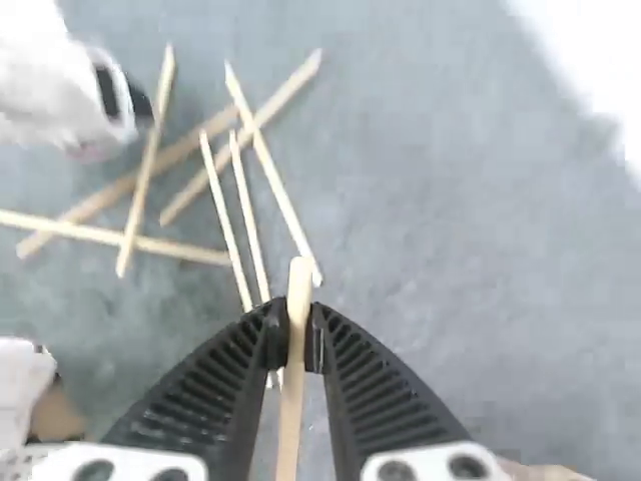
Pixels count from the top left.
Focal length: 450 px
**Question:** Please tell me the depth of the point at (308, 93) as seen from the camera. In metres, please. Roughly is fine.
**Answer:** 0.41 metres

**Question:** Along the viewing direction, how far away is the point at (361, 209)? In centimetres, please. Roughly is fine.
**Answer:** 38 centimetres

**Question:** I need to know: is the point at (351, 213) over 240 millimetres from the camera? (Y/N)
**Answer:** Y

